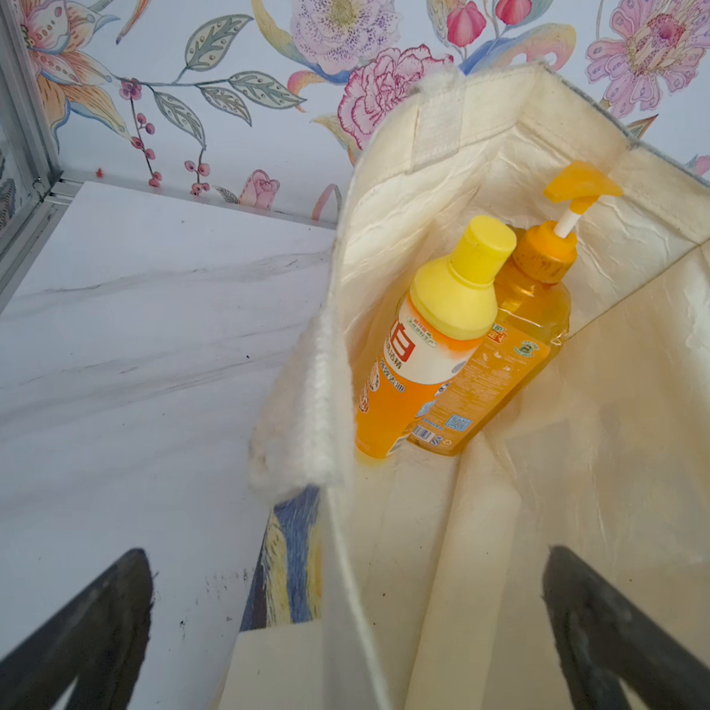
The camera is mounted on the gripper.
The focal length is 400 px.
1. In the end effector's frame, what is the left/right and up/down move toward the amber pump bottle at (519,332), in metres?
The in-plane displacement from the gripper axis to the amber pump bottle at (519,332) amounts to 0.112 m right and 0.024 m down.
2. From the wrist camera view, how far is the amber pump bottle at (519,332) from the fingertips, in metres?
0.211 m, roughly.
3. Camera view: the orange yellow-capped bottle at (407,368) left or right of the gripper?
I'm going with right.
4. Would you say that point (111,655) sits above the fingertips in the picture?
No.
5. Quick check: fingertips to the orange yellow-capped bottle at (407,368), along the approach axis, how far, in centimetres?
16.1 cm in the pointing direction.
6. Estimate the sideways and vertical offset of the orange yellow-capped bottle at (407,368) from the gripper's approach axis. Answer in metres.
The gripper should go 0.037 m right and 0.040 m down.
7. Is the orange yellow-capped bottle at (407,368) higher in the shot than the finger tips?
Yes.
